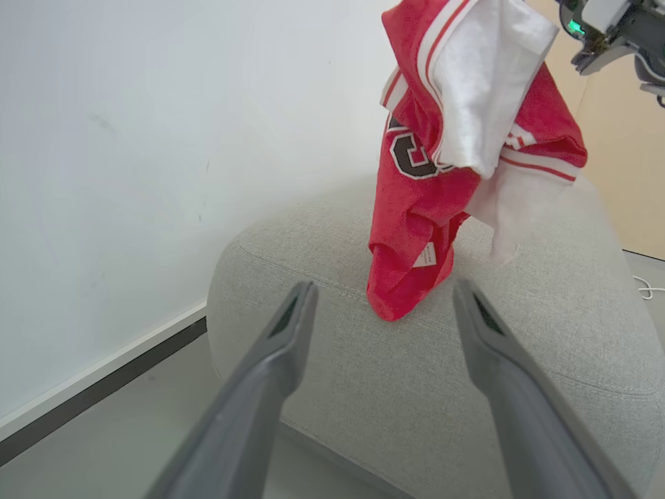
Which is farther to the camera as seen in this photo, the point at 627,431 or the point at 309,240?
the point at 309,240

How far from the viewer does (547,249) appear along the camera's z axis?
1.357 ft

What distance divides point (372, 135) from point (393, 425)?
3.290ft

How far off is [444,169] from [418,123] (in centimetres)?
4.2

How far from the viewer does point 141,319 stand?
2.096 feet

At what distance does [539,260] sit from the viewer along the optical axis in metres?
0.389

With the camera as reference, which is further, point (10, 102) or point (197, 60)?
point (197, 60)

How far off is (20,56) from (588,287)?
0.698m

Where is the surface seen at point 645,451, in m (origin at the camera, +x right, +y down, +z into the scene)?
(0.277, 0.180, 0.249)

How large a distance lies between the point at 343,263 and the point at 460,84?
228 mm

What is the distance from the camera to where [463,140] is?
22.3 cm

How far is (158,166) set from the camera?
0.584 metres

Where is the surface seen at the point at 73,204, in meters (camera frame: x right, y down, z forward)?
(-0.353, -0.062, 0.499)

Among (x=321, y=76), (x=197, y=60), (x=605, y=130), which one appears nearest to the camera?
(x=197, y=60)

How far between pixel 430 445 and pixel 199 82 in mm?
641

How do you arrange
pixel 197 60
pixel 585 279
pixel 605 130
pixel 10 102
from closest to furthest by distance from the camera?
pixel 585 279, pixel 10 102, pixel 197 60, pixel 605 130

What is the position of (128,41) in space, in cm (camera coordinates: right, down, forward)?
(-27.7, -28.4, 49.5)

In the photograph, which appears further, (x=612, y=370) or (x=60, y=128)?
(x=60, y=128)

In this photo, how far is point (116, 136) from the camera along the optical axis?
0.520m

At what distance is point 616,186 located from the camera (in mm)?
1250

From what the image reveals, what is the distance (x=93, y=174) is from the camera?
0.509 m

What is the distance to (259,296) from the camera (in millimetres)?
414

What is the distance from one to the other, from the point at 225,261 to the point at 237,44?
1.397ft
